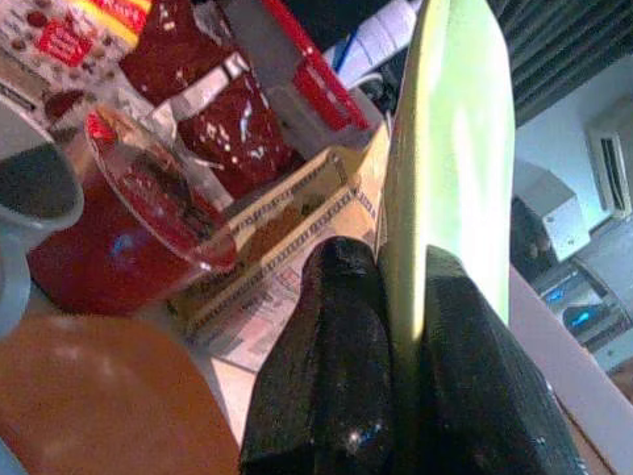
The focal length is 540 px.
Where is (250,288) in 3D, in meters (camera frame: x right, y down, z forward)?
(-0.048, 0.038, 0.403)

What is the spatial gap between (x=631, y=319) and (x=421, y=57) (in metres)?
0.521

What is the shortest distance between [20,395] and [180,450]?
10.5 centimetres

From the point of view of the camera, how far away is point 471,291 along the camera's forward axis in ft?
0.229

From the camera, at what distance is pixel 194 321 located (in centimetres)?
41.4

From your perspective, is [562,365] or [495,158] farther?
[562,365]

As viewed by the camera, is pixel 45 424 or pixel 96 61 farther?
pixel 96 61

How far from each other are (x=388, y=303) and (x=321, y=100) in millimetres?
431

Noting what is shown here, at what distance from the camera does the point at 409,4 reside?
0.575 meters

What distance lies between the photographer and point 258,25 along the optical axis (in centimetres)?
45.7

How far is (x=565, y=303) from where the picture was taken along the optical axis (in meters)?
0.506

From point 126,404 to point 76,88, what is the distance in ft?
0.667

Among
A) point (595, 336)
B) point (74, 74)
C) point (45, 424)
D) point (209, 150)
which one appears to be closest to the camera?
point (45, 424)

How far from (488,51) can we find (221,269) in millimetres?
229

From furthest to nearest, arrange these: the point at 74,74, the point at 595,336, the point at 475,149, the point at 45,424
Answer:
the point at 595,336
the point at 74,74
the point at 45,424
the point at 475,149

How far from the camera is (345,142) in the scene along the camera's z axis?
0.499m

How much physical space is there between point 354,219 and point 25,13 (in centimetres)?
24.1

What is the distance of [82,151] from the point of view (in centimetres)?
30.8

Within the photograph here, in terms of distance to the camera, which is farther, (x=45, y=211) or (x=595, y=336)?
(x=595, y=336)

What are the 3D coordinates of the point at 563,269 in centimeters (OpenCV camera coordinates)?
(25.5, 3.3, 54.0)

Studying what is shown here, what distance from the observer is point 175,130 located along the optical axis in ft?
1.307

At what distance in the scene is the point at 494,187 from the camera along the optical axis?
0.540ft

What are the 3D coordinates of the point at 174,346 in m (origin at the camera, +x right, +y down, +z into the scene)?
(-0.093, 0.072, 0.359)
